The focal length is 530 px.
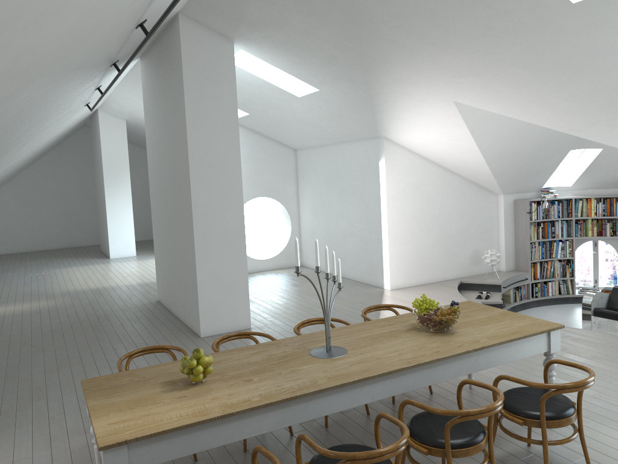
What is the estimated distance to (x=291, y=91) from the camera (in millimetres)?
8313

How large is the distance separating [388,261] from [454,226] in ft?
5.09

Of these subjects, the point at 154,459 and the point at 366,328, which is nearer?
the point at 154,459

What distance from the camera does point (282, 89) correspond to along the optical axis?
829cm

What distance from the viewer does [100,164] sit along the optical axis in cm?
1514

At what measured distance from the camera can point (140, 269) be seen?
12.7 meters

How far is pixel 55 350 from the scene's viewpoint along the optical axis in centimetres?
675

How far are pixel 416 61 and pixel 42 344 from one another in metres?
5.92

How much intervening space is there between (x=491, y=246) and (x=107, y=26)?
8173 mm

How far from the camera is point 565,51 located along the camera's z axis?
4829mm

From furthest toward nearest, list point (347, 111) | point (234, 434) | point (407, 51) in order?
point (347, 111)
point (407, 51)
point (234, 434)

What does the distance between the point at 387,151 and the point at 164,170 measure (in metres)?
3.66

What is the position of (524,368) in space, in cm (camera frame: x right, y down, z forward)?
(216, 153, 535)

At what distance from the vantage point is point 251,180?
37.7 ft

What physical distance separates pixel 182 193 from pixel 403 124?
11.2 feet

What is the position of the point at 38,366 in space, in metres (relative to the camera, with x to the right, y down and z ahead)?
(-3.12, 1.74, 6.19)

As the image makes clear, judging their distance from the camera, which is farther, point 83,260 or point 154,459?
point 83,260

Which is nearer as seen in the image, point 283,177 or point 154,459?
point 154,459

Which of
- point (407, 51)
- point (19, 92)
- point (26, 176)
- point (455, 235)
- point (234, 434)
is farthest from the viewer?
point (26, 176)

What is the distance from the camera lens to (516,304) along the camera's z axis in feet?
32.5

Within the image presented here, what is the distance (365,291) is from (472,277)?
2.17 m

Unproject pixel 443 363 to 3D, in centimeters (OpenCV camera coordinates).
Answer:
(90, 99, 359)

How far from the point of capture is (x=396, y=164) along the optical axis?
913cm
